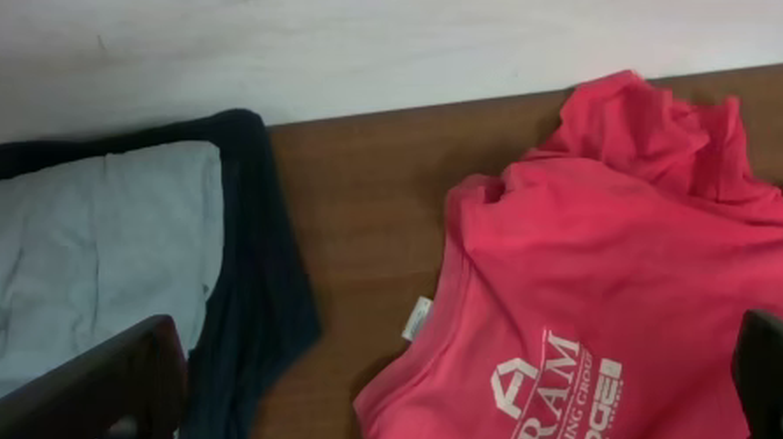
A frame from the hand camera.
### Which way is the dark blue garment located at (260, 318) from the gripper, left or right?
Left.

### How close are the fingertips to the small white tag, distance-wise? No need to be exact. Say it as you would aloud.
Thirty-seven centimetres.

